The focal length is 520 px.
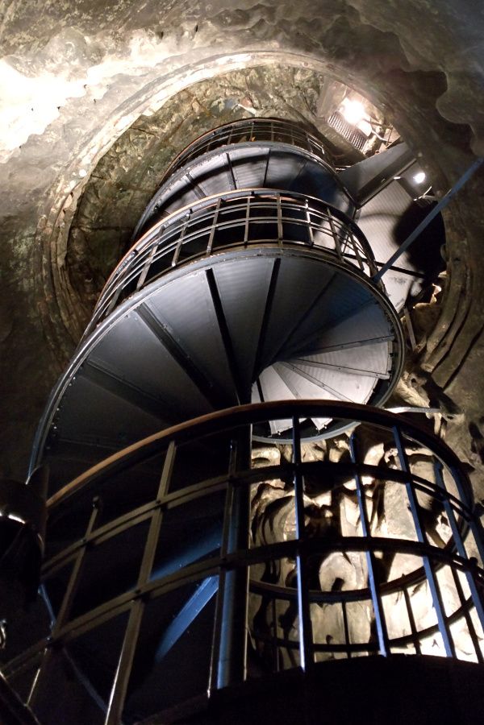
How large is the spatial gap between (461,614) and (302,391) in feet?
11.7

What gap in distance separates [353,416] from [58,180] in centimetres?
562

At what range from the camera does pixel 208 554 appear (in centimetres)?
455

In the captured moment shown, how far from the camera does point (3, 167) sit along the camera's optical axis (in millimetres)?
6191

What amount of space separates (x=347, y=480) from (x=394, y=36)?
611 cm

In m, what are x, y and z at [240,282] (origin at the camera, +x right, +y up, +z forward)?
(-0.01, 0.83, 5.36)

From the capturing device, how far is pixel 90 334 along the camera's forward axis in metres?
5.52

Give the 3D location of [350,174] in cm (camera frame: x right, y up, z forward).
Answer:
(189, 327, 903)

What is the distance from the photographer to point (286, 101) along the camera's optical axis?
1164 cm

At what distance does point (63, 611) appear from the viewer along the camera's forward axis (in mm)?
2965

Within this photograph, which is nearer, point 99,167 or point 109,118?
point 109,118

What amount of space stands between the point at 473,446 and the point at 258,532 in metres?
3.52

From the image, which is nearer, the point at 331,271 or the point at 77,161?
the point at 331,271

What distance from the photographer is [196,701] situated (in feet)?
7.52

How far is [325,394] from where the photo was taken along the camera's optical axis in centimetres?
709

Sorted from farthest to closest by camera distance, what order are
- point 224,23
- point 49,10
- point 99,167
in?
point 99,167 → point 224,23 → point 49,10

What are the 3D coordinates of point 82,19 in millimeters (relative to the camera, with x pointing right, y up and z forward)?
(-1603, 3453, 5227)

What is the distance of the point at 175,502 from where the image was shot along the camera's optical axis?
3395 millimetres

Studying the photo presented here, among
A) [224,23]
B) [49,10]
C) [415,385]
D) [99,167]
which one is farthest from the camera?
[99,167]

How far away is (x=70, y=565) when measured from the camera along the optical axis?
4949 mm

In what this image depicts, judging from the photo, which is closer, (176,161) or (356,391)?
(356,391)

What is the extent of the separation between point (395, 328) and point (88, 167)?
4.92 meters

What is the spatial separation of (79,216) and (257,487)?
5.70 metres
